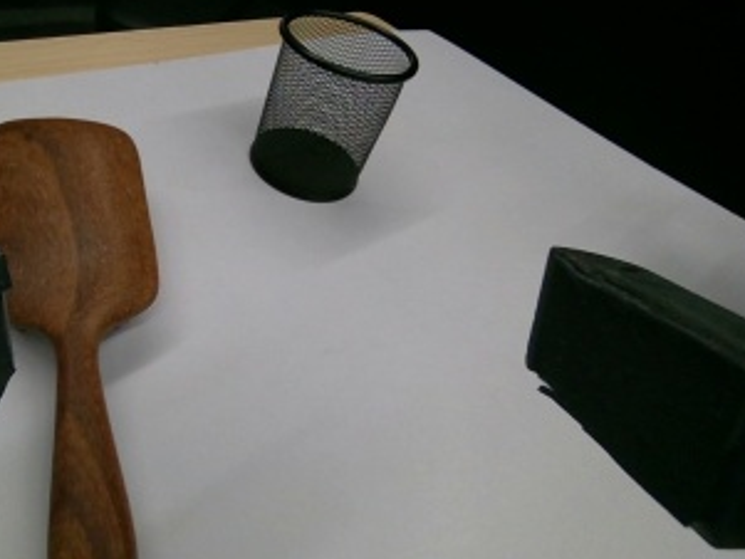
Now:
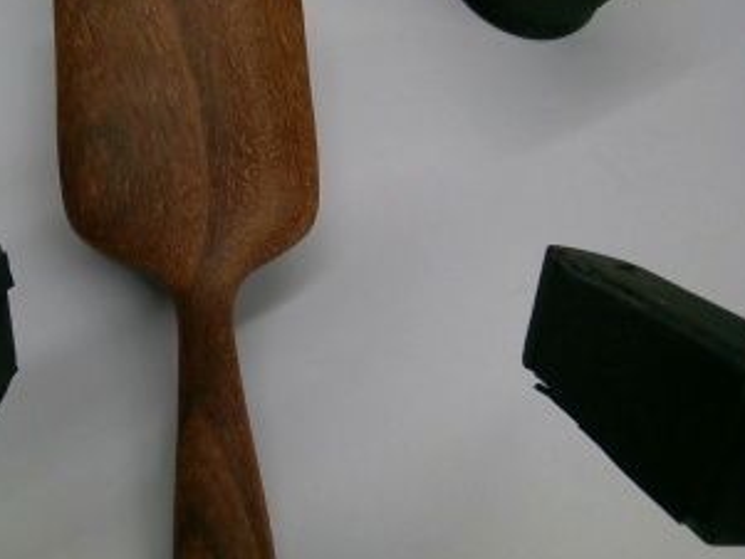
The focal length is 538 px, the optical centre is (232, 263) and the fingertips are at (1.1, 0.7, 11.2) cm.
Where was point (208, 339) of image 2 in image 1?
[77, 366]
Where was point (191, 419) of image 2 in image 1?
[64, 422]
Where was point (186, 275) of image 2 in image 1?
[61, 324]
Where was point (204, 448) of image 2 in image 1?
[73, 442]
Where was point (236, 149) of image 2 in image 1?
[96, 247]
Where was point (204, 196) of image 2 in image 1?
[73, 274]
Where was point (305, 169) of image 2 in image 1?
[146, 260]
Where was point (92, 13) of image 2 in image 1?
[3, 179]
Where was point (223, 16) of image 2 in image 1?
[88, 178]
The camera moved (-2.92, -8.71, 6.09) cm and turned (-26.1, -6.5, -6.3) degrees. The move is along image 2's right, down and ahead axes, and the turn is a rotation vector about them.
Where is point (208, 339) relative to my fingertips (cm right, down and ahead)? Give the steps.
In image 1: (77, 366)
Lens distortion: small
Corrected for the turn = (77, 366) rotated by (26.1, 6.5, 6.3) degrees = (143, 102)
Parallax in y = 102 - 339 = -237 px
Pixels from centre = 102 - 263 = -161 px
Depth = (focal length * move down - pixels from centre * move ahead) / parallax = (538 * (-8.71) - (-161) * 6.09) / (-237) = (-4685.98 - (-980.49)) / (-237) = -3705.49 / (-237) = 15.6 cm
Right of the camera = (x - centre x) * depth / focal length = (208 - 232) * 15.6 / 538 = -0.7 cm
Down from the camera = (y - centre y) * depth / focal length = (339 - 263) * 15.6 / 538 = 2.2 cm
From the fingertips = (right, down, depth) - fingertips = (-0.7, 2.2, 15.6) - (1.1, 0.7, 11.2) = (-1.8, 1.5, 4.4) cm
Would the fingertips close on that exact spot? no
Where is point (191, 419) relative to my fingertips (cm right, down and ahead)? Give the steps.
In image 1: (64, 422)
Lens distortion: small
Corrected for the turn = (64, 422) rotated by (26.1, 6.5, 6.3) degrees = (130, 156)
Parallax in y = 156 - 419 = -263 px
Pixels from centre = 156 - 263 = -107 px
Depth = (focal length * move down - pixels from centre * move ahead) / parallax = (538 * (-8.71) - (-107) * 6.09) / (-263) = (-4685.98 - (-651.63)) / (-263) = -4034.35 / (-263) = 15.3 cm
Right of the camera = (x - centre x) * depth / focal length = (191 - 232) * 15.3 / 538 = -1.2 cm
Down from the camera = (y - centre y) * depth / focal length = (419 - 263) * 15.3 / 538 = 4.4 cm
From the fingertips = (right, down, depth) - fingertips = (-1.2, 4.4, 15.3) - (1.1, 0.7, 11.2) = (-2.3, 3.7, 4.1) cm
Would the fingertips close on that exact spot? no
